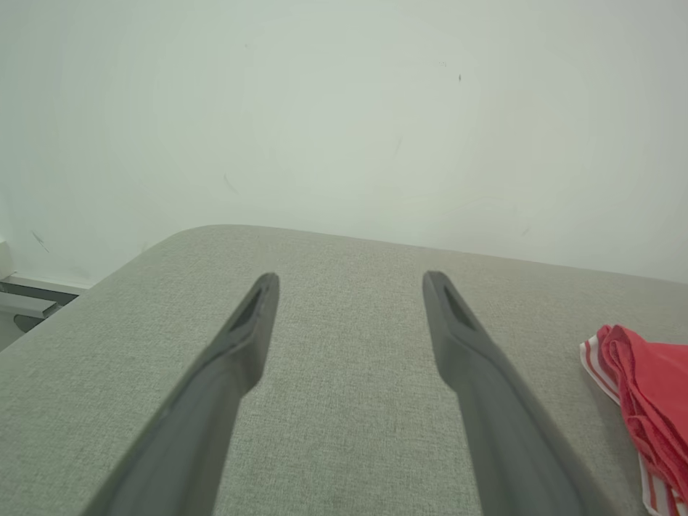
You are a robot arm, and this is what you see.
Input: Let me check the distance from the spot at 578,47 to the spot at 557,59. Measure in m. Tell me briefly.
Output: Taking depth into account, the spot at 578,47 and the spot at 557,59 are 0.033 m apart.
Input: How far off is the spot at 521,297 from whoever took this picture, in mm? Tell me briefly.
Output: Measured from the camera, the spot at 521,297 is 387 mm away.
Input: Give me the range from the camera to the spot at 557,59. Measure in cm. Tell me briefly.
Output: The spot at 557,59 has a depth from the camera of 55.0 cm.
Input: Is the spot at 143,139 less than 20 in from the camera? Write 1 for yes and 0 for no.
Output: 0
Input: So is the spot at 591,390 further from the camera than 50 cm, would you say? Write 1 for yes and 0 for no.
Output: 0
